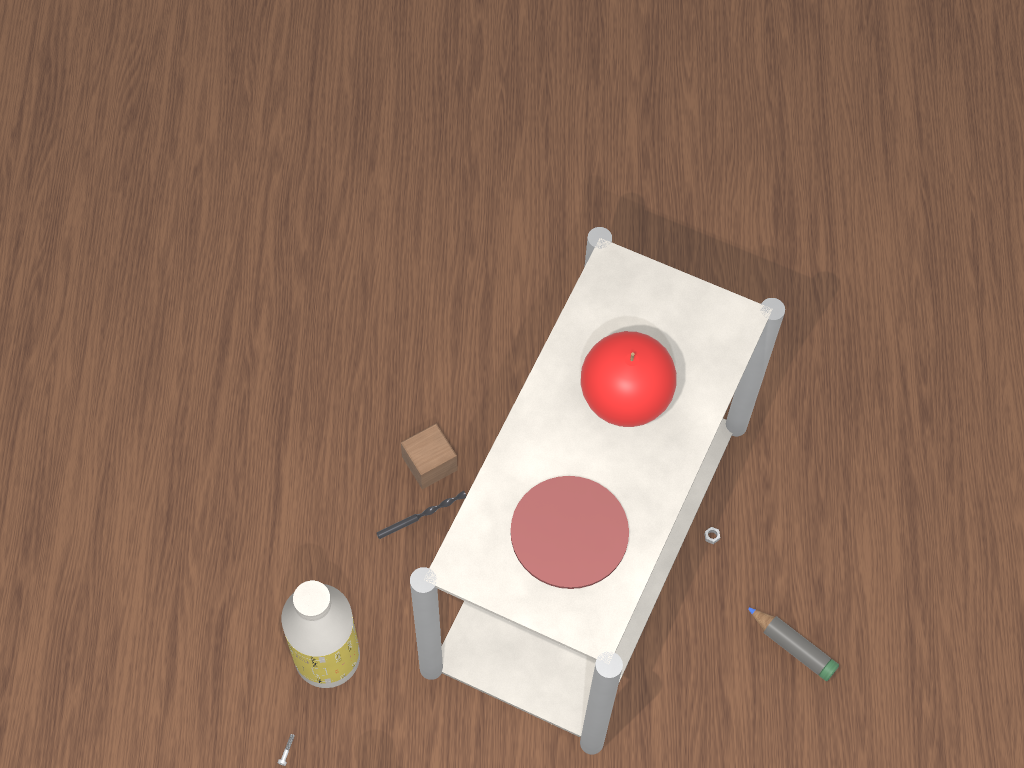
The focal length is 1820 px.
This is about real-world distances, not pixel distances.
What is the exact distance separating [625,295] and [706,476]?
261 mm

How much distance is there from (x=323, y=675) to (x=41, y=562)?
291 mm

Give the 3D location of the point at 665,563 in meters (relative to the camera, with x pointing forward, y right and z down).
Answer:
(1.654, 0.140, 0.163)

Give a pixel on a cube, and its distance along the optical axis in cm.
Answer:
(429,456), 166.0 cm

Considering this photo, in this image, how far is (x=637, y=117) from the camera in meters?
1.864

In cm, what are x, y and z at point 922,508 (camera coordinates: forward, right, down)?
(168.6, 38.1, 11.5)

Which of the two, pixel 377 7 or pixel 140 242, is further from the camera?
pixel 377 7

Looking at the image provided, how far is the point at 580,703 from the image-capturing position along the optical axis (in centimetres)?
159.8

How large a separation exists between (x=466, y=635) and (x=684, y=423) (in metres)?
0.312

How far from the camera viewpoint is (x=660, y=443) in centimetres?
144.7

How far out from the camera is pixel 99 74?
6.156 feet

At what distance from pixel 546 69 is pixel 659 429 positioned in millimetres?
572

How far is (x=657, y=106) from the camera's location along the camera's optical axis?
187.0 centimetres

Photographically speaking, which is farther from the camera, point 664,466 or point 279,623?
point 279,623

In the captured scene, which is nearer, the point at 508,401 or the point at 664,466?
the point at 664,466

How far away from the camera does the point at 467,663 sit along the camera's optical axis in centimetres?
161.2

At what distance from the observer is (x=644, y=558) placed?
1.406 m

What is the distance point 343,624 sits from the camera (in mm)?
1505
